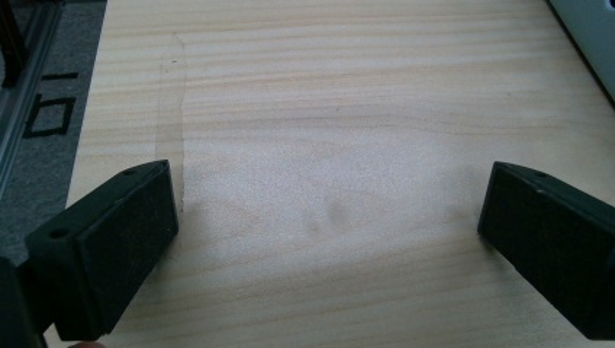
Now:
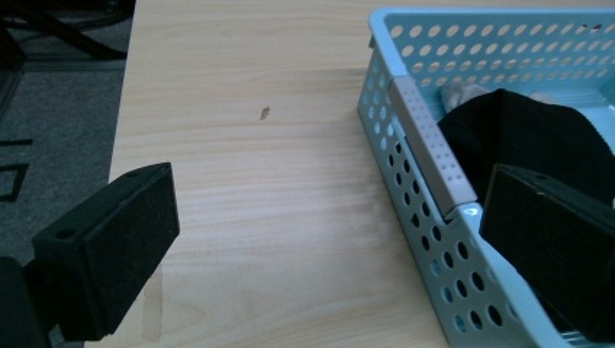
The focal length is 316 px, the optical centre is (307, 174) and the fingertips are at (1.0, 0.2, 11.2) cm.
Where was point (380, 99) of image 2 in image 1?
out of view
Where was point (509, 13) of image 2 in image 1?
out of view
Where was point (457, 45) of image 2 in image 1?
out of view
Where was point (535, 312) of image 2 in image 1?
out of view
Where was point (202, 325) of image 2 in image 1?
[251, 238]
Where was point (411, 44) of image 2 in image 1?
out of view
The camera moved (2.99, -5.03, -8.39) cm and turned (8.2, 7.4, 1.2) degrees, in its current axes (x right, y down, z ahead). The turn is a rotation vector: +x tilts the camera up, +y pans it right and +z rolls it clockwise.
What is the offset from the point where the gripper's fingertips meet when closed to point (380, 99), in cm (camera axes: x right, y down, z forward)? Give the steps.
Match in image 1: out of view, so can't triangulate
Depth ≈ 22.0 cm
Right of the camera = (x - centre x) · depth / focal length = (380 - 307) · 22.0 / 316 = 5.1 cm
Down from the camera = (y - centre y) · depth / focal length = (99 - 174) · 22.0 / 316 = -5.2 cm
Offset = (right, down, depth) - fingertips = (5.1, -5.2, 22.0) - (1.0, 0.2, 11.2) = (4.1, -5.4, 10.8) cm
Between the fingers? no
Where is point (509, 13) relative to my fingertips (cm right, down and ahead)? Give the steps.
Match in image 1: out of view, so can't triangulate
Depth ≈ 23.0 cm
Right of the camera ≈ 14.9 cm
Down from the camera ≈ -11.8 cm
Offset = (right, down, depth) - fingertips = (14.9, -11.8, 23.0) - (1.0, 0.2, 11.2) = (13.9, -12.0, 11.8) cm
Between the fingers? no
